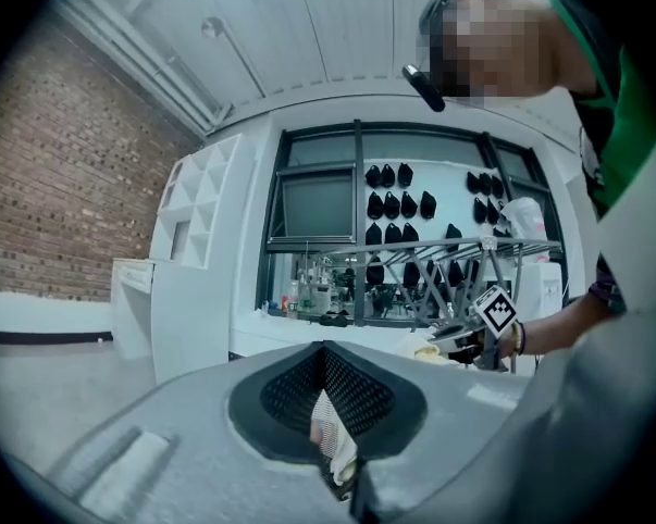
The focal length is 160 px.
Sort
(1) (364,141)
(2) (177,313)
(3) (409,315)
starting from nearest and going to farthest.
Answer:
(2) (177,313), (3) (409,315), (1) (364,141)

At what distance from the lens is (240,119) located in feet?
5.078

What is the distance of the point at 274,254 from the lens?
1694 millimetres

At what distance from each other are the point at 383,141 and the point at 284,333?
7.445 ft

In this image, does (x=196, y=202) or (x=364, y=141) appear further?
(x=364, y=141)

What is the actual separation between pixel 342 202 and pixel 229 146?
1.215 metres

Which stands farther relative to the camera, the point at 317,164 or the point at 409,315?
the point at 317,164

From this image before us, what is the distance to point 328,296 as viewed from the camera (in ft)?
5.197

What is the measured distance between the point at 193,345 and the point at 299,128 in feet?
8.048

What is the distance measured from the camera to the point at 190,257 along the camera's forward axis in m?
1.001

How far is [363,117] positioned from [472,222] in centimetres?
164.3

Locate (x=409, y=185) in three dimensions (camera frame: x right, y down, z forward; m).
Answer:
(0.812, -0.758, 1.451)

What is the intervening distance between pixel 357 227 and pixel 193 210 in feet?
4.720

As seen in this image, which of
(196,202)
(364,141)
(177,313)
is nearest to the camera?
(177,313)

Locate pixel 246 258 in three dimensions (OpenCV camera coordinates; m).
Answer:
(-0.691, -0.032, 1.302)

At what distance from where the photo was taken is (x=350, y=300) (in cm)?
149.9

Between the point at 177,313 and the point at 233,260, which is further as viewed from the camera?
the point at 233,260

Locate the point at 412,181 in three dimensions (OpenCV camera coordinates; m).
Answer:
(0.858, -0.814, 1.457)

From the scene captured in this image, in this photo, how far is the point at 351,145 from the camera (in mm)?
1722

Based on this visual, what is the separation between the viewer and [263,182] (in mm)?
1472

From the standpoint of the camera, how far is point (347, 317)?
135.3cm

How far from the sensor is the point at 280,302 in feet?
5.420

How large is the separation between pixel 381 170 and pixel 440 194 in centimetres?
64.0
